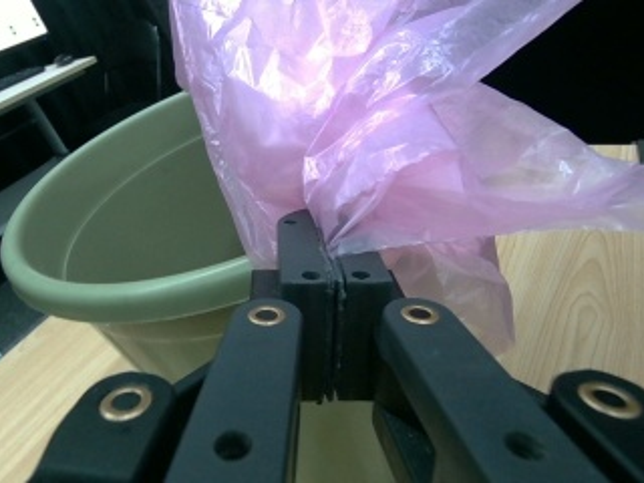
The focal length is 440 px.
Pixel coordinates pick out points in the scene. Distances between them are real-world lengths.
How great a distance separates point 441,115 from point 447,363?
6.8 centimetres

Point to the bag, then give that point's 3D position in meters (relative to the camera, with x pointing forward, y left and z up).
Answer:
(379, 131), at (0.108, -0.014, 0.027)

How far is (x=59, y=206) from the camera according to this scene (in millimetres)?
215

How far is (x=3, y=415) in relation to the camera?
35.9 cm

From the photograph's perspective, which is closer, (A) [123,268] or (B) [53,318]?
(A) [123,268]

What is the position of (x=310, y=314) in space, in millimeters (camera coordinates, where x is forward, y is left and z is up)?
(85, 2, -14)

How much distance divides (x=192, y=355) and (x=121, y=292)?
3.5 cm

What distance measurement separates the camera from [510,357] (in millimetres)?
305

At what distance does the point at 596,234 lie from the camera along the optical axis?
374mm

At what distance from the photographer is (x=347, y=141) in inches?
4.32

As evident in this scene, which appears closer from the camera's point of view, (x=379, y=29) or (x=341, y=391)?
(x=341, y=391)

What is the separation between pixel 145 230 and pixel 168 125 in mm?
71

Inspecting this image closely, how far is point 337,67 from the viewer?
119mm

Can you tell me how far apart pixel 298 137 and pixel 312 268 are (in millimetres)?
43

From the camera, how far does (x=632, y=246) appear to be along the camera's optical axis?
1.168ft

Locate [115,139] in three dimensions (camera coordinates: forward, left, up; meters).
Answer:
(0.256, 0.126, 0.062)

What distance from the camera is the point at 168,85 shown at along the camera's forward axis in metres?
1.883

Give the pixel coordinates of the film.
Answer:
(373, 176)

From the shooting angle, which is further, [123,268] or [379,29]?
[123,268]
